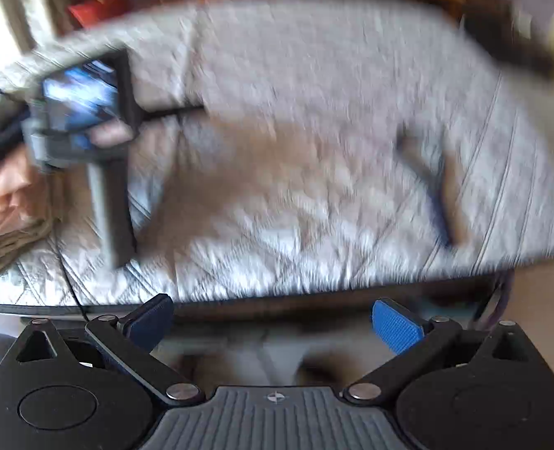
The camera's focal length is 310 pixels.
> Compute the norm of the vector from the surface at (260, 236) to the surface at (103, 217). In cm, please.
14.4 cm
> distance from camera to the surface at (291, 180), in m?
0.310 m
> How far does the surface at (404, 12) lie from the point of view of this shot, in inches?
21.2 in
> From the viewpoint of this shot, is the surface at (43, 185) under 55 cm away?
yes
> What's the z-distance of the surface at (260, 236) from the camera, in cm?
28.0 cm
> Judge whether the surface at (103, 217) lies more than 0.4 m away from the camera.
no
